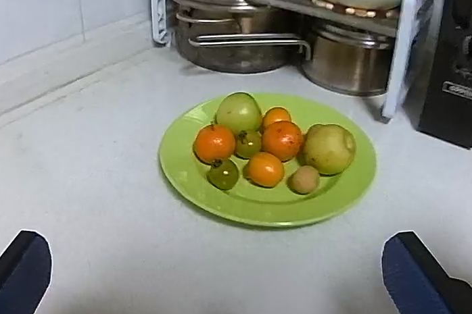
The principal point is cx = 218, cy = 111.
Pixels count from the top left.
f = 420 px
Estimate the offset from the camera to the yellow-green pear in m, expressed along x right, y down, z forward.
(0.107, 0.027, 0.388)

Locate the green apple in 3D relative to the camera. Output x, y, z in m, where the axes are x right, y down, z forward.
(0.024, -0.007, 0.439)

